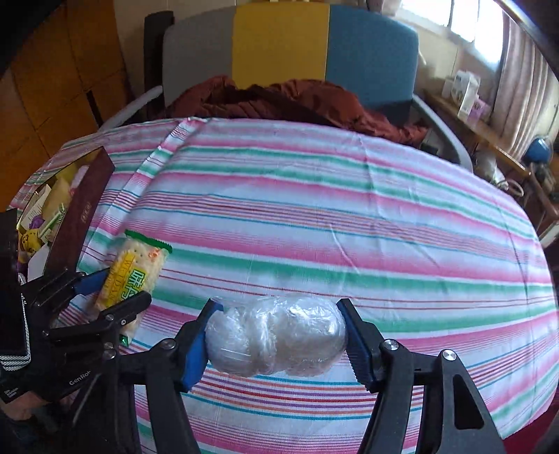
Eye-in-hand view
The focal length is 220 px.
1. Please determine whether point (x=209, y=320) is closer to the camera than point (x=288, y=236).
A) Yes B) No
A)
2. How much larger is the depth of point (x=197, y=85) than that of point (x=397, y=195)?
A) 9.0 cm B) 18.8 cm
B)
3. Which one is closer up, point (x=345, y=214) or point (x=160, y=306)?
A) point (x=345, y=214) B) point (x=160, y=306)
B)
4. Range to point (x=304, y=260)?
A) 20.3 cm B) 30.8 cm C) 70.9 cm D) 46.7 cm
A)
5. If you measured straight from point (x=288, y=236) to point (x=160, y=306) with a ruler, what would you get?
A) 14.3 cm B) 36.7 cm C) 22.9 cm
A)
